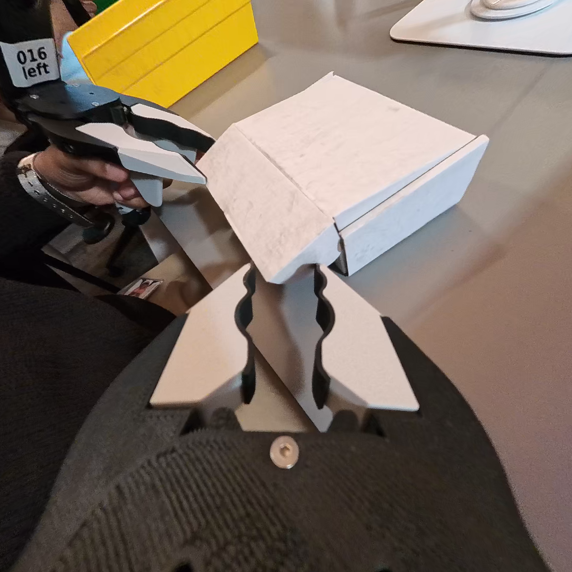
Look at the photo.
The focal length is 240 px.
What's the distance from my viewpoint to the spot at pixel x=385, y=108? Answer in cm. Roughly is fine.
approx. 17 centimetres

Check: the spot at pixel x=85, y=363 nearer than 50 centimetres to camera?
yes

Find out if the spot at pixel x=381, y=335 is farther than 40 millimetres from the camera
yes

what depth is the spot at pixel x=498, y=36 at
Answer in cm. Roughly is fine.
approx. 25 centimetres

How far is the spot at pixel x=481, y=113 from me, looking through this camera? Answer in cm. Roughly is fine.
approx. 22 centimetres

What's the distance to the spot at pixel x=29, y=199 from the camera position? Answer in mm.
approx. 261 millimetres

